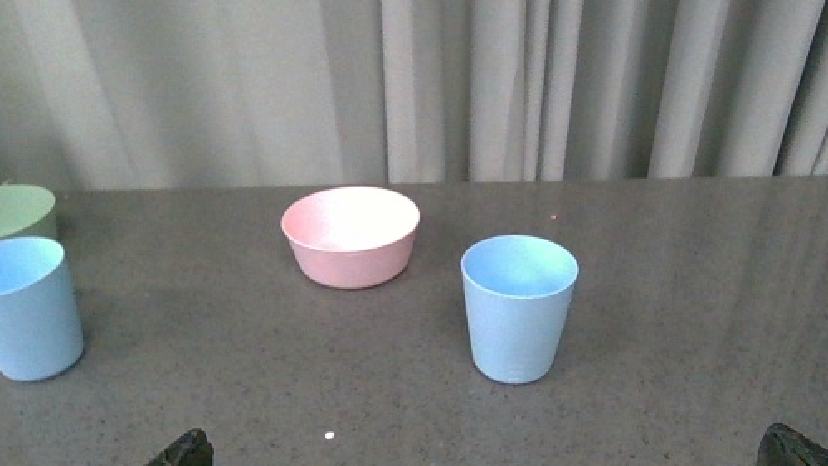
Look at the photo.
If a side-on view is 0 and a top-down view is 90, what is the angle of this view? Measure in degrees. 28
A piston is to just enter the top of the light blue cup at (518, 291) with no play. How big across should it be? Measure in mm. 72
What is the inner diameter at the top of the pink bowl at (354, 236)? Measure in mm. 116
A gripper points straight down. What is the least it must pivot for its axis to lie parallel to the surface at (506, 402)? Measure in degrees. 90
